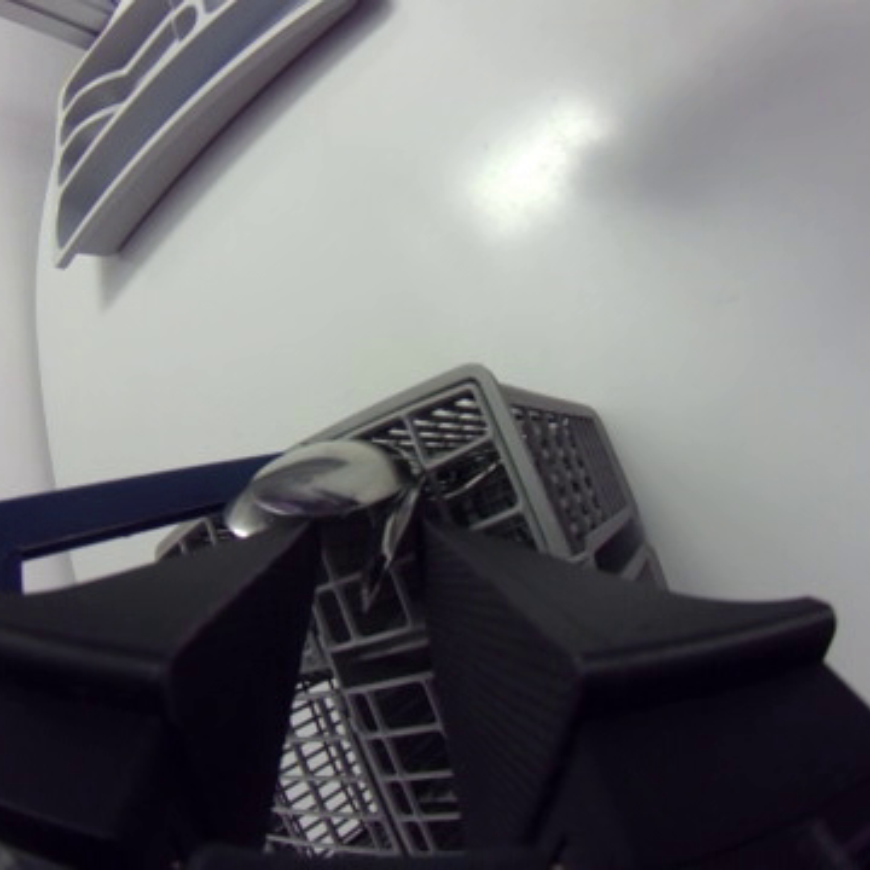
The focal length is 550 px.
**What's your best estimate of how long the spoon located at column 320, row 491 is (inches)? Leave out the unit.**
1.4

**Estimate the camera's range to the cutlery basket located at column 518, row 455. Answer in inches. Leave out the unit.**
4.5

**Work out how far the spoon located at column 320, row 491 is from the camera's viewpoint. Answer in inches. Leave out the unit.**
4.3

